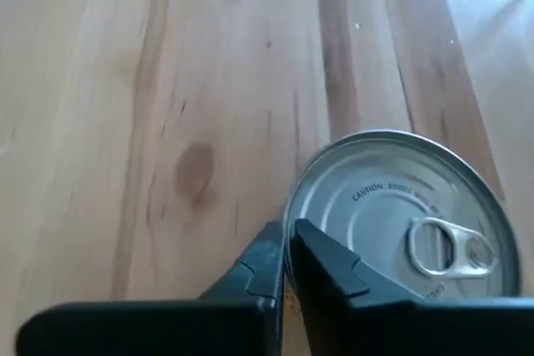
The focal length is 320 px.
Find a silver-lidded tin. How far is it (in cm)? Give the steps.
Position in the image: (389, 192)
Endpoints: (306, 168), (517, 256)
Apparent size = √((517 − 306)² + (256 − 168)²) = 229 px
Physical size ≈ 9.6 cm
Depth = focal length × physical size / apparent size = 320 × 9.6 / 229 = 13.4 cm
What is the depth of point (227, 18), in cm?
17.4
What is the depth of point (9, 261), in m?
0.120
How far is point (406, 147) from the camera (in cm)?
13.7
